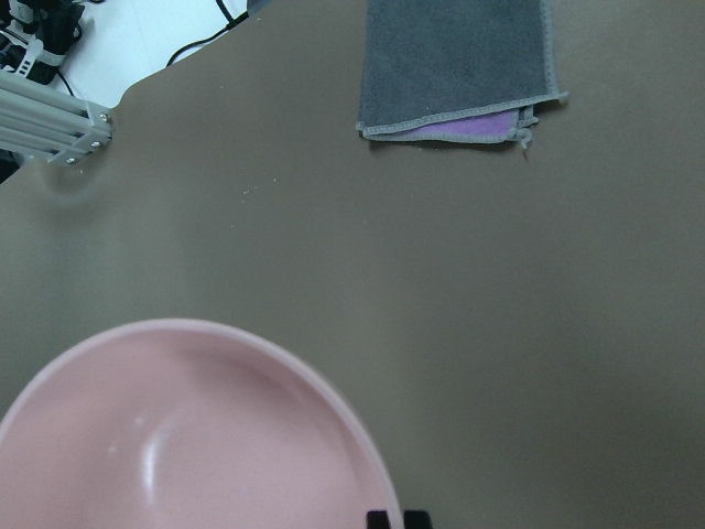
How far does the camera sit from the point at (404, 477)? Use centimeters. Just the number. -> 35.3
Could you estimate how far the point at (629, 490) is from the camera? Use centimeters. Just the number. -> 30.0
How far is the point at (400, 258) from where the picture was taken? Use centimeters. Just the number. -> 36.1
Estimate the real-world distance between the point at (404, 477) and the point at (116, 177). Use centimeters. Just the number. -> 35.9
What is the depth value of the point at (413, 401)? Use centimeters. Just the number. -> 35.3
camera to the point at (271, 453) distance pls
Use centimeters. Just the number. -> 19.5
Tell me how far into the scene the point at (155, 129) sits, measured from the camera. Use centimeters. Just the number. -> 45.2
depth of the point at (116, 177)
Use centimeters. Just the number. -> 46.8
